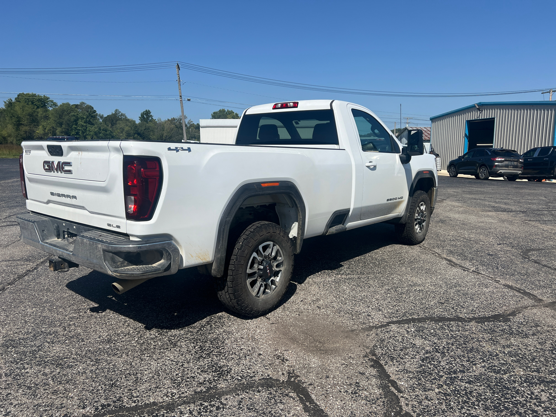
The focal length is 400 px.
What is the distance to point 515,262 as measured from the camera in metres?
5.60

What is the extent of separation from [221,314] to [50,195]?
190 centimetres

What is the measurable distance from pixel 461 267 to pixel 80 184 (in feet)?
15.4

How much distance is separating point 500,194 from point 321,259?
36.6 feet

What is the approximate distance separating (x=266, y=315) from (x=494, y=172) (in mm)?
19797

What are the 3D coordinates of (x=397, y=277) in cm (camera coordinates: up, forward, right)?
(-85, 486, 147)

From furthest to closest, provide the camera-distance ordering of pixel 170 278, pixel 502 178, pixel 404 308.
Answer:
1. pixel 502 178
2. pixel 170 278
3. pixel 404 308

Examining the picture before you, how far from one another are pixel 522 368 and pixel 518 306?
132 cm

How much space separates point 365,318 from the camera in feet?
12.1

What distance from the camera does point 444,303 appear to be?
4.09 metres

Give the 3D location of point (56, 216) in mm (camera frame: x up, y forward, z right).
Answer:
(-73, 3525, -1977)

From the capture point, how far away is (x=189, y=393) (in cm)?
258

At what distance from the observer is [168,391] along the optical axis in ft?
8.50

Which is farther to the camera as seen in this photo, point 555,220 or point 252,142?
point 555,220

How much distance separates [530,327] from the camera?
356 cm

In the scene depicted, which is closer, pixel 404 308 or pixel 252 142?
pixel 404 308

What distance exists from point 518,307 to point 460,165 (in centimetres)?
2051

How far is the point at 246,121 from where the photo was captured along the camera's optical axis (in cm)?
567

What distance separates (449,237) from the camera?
705 cm

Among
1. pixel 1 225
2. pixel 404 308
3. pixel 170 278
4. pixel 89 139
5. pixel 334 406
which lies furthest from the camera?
pixel 1 225

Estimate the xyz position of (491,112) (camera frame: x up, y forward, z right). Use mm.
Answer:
(6597, 27125, 14638)

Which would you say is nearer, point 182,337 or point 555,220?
point 182,337

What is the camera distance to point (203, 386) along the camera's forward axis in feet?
8.70
